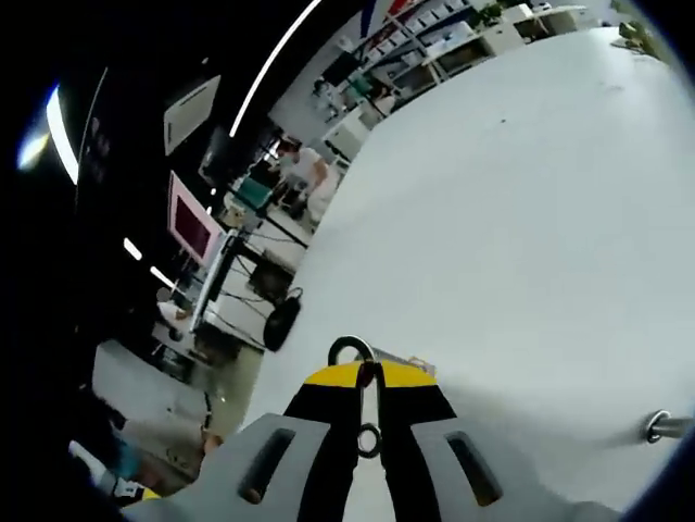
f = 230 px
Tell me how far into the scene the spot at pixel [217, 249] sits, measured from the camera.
554 millimetres
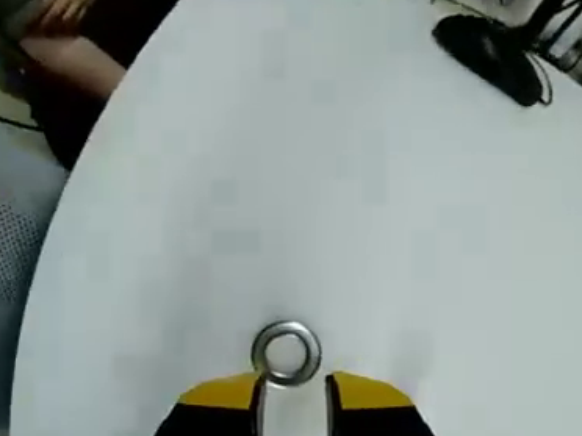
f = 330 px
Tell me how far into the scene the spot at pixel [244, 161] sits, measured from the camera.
198 millimetres
